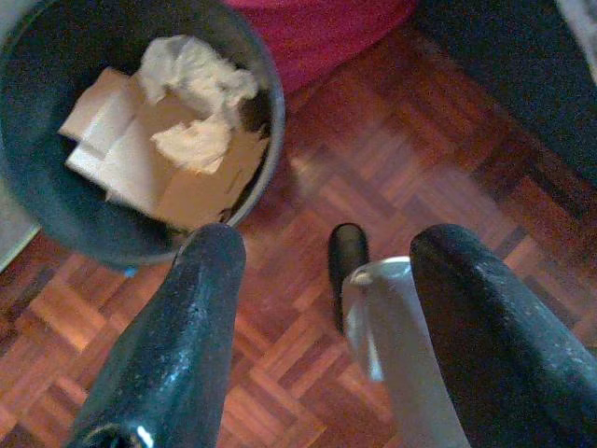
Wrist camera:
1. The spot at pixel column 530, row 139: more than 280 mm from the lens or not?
Yes.
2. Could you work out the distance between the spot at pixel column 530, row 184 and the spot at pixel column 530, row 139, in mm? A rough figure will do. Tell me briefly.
Somewhere around 77 mm.
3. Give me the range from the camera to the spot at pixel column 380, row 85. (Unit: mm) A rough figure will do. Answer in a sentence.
Its depth is about 635 mm.
